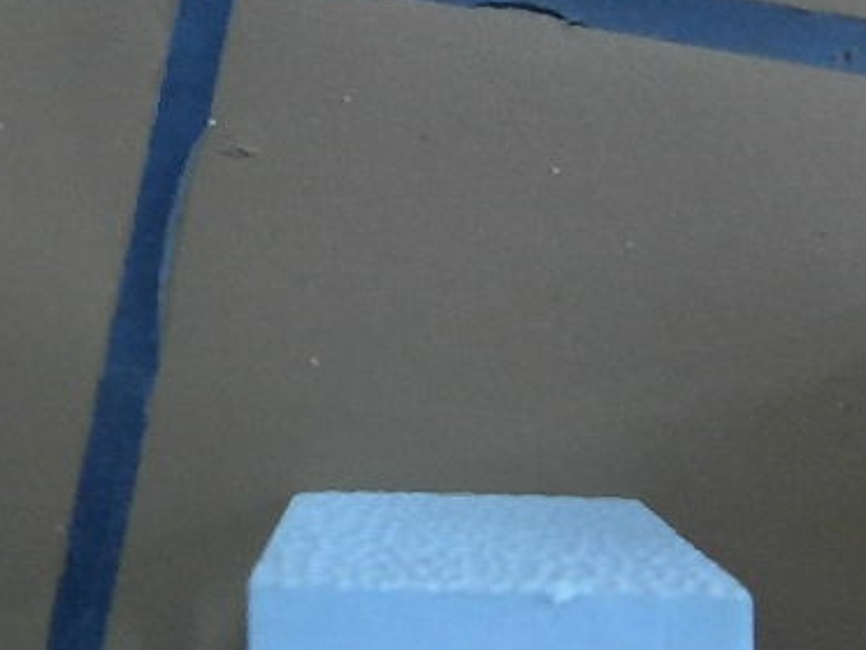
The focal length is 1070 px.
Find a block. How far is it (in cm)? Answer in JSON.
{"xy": [446, 639], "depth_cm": 12.4}
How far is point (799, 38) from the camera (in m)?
0.19
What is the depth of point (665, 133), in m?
0.19
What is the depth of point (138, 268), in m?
0.19
